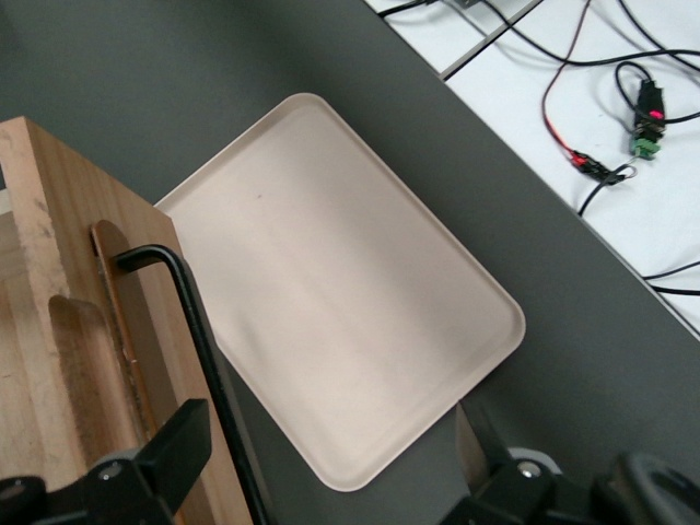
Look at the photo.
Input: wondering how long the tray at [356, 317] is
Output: 38.8 centimetres.
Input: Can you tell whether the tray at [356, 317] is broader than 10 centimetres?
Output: yep
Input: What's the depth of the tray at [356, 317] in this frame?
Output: The depth is 46.1 centimetres.
